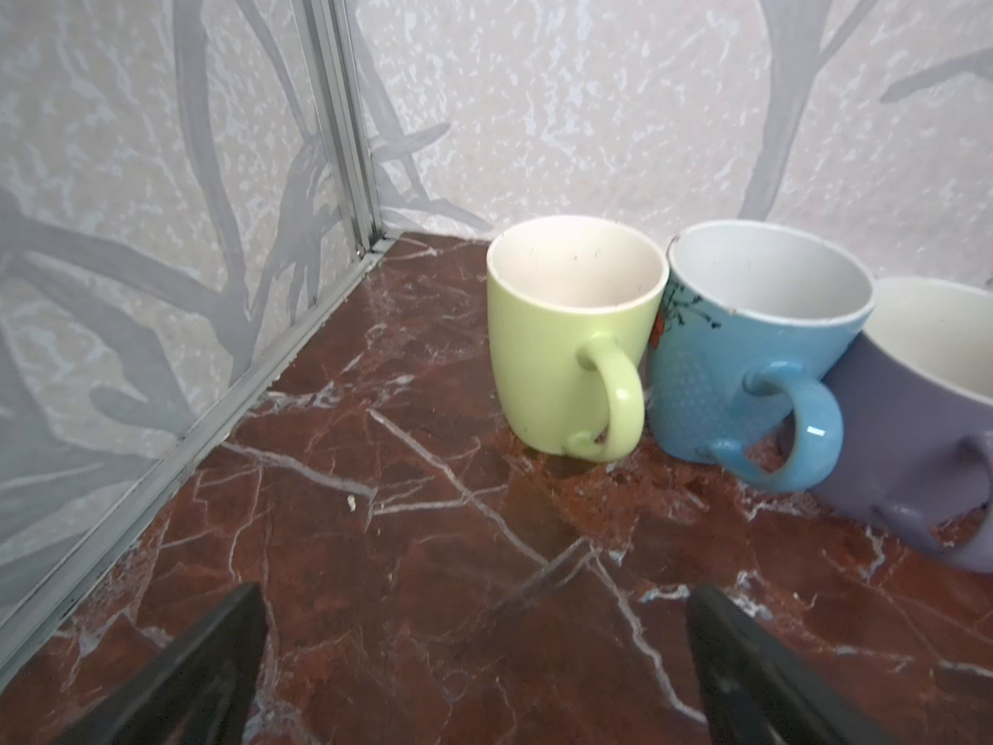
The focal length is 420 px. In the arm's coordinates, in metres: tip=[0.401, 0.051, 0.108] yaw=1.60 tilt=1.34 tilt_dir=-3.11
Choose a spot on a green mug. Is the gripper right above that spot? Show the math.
Green mug: at (563, 336)
Where the gripper would land: (486, 722)
Error right in the picture: about 0.034 m
Error up in the picture: about 0.098 m
Picture right, in the arm's axes = (cos(yaw), sin(yaw)) = (cos(1.60), sin(1.60)) = (-0.029, 1.000)
Picture up, in the arm's axes = (-sin(yaw), cos(yaw)) = (-1.000, -0.029)
Move = error right * picture right + error up * picture up = 0.034 * (-0.029, 1.000) + 0.098 * (-1.000, -0.029) = (-0.099, 0.031) m
Target = tip + move = (0.401, 0.051) + (-0.099, 0.031) = (0.302, 0.082) m
Length of the move = sqrt((-0.099)^2 + 0.031^2) = 0.104 m
Lined up (within 0.02 m)? 0.104 >= 0.02, so no
